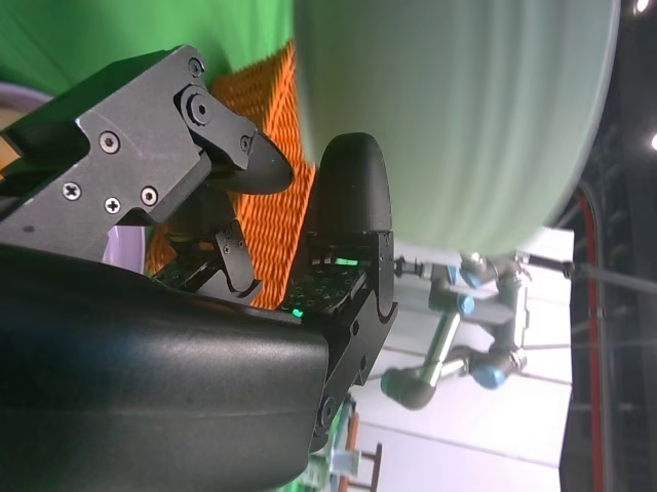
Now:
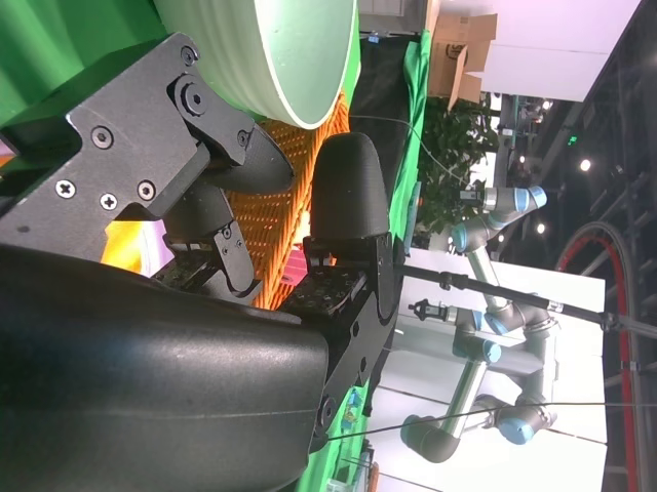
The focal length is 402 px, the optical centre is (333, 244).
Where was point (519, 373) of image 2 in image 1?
[492, 323]
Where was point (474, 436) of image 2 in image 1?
[450, 383]
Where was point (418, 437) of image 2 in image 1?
[397, 386]
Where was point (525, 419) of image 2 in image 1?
[497, 366]
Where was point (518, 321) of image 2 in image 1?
[492, 274]
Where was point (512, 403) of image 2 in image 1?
[485, 351]
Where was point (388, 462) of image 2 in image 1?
[369, 412]
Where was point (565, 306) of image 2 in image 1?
[531, 257]
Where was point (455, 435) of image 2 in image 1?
[431, 383]
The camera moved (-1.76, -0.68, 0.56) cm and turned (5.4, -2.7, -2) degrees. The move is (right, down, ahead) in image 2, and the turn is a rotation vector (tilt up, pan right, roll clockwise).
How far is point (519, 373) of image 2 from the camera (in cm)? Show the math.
Match in image 1: (492, 323)
Lens distortion: small
With the camera's turn undone = (492, 323) rotated by (-5.4, 2.7, 2) degrees = (515, 371)
Shift in x = 515 - 519 = -4 px, too small to triangulate
Depth by eye ≈ 160.5 cm
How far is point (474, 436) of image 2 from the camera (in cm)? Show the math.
Match in image 1: (450, 383)
Lens distortion: small
With the camera's turn undone = (450, 383) rotated by (-5.4, 2.7, 2) degrees = (470, 434)
Shift in x = 470 - 474 = -4 px, too small to triangulate
Depth by eye ≈ 180.9 cm
